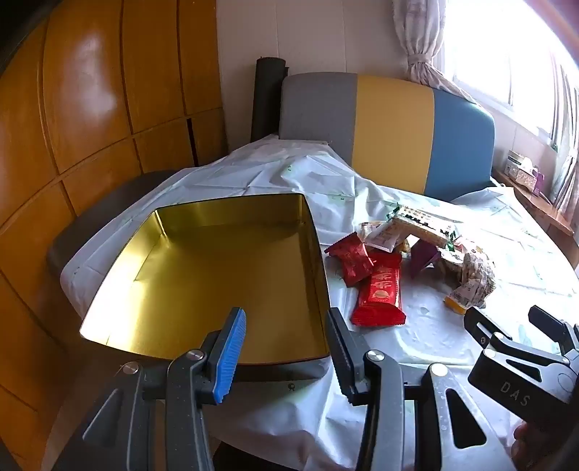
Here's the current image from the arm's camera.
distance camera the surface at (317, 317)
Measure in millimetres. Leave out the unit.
238
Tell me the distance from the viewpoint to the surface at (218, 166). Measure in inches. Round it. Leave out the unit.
26
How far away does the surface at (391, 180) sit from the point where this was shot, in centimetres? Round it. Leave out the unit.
92
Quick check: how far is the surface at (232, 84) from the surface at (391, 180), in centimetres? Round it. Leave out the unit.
117
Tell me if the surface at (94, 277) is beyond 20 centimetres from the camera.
yes
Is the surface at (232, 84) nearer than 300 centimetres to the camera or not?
yes
